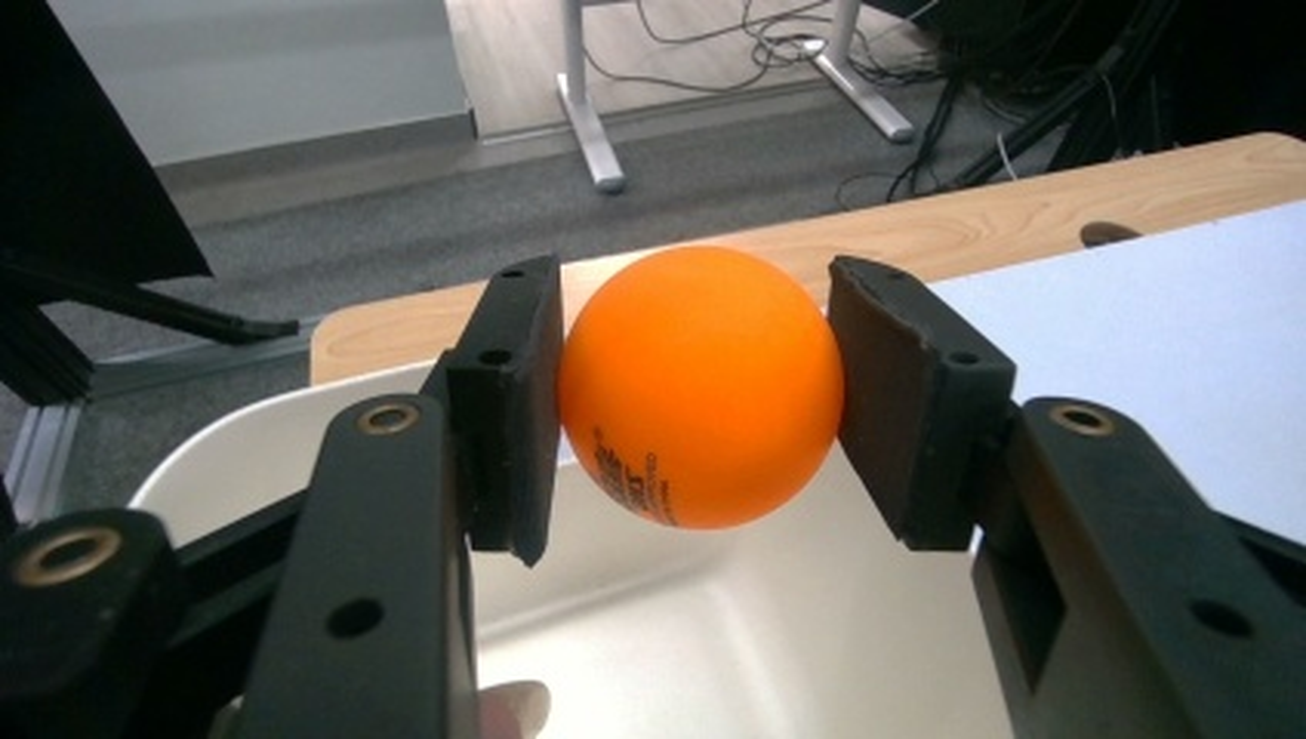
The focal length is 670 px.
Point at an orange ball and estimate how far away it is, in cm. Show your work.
Position in the image: (700, 374)
Edge pixels: (574, 324), (827, 451)
Size in pixels = √((827 - 574)² + (451 - 324)²) = 283 px
True size ≈ 4.5 cm
Distance from the camera = focal length × true size / size in pixels = 670 × 4.5 / 283 = 10.7 cm
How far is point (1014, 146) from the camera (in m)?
1.469
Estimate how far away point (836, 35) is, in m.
1.900
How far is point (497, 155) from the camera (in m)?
1.657
